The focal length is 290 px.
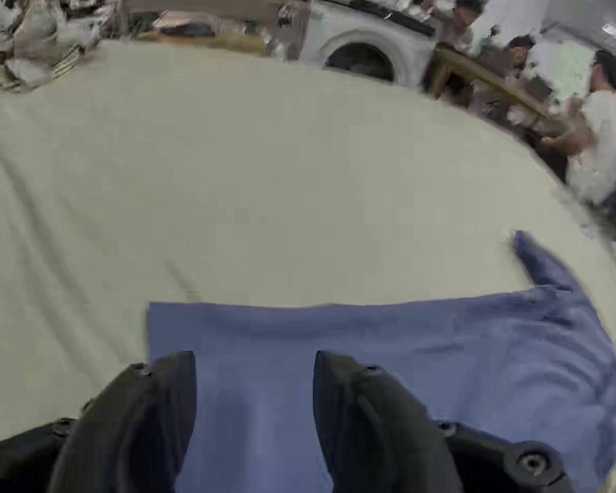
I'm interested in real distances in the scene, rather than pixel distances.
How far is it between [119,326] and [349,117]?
0.500 metres

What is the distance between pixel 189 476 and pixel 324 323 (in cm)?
13.5

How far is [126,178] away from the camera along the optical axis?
0.241 meters

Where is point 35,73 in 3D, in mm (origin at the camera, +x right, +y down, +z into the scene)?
(-481, -317, 303)

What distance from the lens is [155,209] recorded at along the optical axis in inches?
9.04

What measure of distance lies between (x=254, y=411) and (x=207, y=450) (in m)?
0.037

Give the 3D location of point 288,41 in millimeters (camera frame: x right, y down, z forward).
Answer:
(-50, -921, 1113)

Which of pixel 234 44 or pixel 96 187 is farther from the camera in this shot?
pixel 234 44

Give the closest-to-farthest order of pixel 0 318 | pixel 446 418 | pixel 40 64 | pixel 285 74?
1. pixel 0 318
2. pixel 446 418
3. pixel 40 64
4. pixel 285 74

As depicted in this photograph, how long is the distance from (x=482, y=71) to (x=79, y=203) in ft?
5.540

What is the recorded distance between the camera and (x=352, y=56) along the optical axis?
3.689 ft

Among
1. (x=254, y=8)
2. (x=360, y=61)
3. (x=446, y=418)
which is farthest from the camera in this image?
(x=360, y=61)

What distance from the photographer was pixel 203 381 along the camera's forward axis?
0.159 m

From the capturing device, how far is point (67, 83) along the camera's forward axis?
328 mm

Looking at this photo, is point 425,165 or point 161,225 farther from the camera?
point 425,165

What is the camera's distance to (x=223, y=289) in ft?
0.676

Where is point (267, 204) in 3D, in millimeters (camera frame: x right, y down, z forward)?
(-39, -40, 280)

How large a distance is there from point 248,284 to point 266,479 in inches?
5.40

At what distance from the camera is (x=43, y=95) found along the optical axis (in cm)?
28.6

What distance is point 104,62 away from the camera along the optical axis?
0.422 metres

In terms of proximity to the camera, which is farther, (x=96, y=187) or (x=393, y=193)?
(x=393, y=193)

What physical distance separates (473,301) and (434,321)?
68mm

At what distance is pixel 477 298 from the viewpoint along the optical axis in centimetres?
27.6
